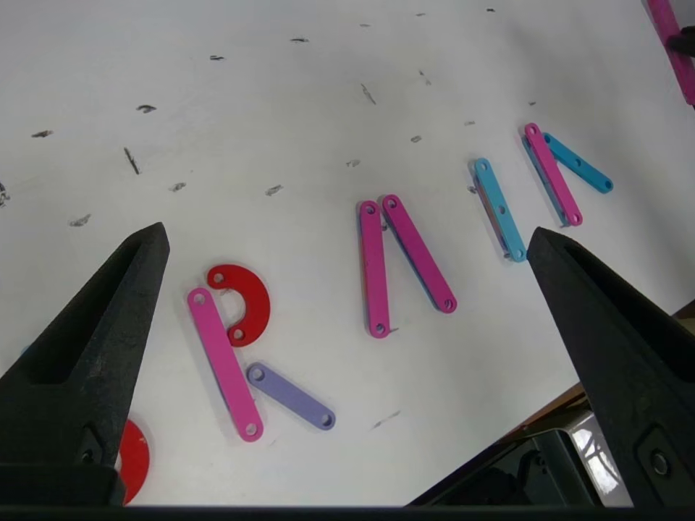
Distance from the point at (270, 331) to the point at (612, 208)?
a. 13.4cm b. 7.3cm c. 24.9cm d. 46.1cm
d.
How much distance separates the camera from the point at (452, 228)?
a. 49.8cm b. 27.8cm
a.
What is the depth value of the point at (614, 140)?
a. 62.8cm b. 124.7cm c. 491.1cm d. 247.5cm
a.
